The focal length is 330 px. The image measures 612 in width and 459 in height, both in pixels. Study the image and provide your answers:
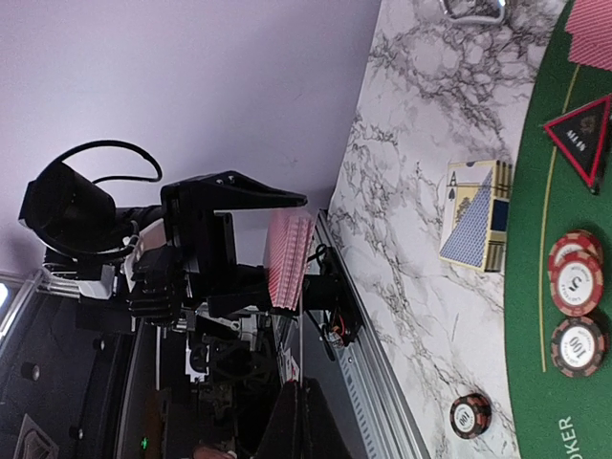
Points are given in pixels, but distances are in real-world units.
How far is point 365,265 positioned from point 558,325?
1.083 feet

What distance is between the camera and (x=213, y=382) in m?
2.776

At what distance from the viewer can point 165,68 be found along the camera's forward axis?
0.521 meters

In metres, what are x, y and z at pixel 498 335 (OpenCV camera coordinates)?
(0.163, 0.088, 0.225)

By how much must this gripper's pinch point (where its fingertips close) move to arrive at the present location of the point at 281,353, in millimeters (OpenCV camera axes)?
(-53, 343, 888)

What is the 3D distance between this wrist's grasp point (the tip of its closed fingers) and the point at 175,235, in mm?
171

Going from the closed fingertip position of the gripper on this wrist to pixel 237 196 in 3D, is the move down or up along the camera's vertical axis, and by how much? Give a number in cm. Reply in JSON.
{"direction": "up", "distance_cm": 7.3}

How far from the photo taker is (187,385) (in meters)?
3.201

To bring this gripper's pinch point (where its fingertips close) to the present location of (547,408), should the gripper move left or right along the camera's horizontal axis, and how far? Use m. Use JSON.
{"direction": "right", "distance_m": 0.173}

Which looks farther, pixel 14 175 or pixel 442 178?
pixel 14 175

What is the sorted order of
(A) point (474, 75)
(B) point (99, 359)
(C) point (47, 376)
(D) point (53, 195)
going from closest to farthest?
1. (D) point (53, 195)
2. (A) point (474, 75)
3. (C) point (47, 376)
4. (B) point (99, 359)

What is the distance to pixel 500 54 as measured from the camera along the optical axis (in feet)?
0.767

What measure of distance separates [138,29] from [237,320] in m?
1.246

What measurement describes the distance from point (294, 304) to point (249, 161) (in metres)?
0.492

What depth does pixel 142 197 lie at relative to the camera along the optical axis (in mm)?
664

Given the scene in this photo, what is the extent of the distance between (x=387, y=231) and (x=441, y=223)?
11.4 cm

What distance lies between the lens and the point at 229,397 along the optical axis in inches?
114.17

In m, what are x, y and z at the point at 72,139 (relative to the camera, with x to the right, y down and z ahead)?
(-0.474, -0.185, 0.563)

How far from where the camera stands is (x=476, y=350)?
0.246 metres

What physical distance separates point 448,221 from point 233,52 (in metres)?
0.467

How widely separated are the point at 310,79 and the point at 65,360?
4.748 metres

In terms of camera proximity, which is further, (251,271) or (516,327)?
(251,271)

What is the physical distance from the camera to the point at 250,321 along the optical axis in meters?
1.447

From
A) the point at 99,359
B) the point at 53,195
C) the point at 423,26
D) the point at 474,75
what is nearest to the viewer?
the point at 53,195

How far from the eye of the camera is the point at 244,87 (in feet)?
1.862

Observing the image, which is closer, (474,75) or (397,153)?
(474,75)

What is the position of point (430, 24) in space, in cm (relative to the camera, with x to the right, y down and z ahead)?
(16.8, -25.6, 34.0)
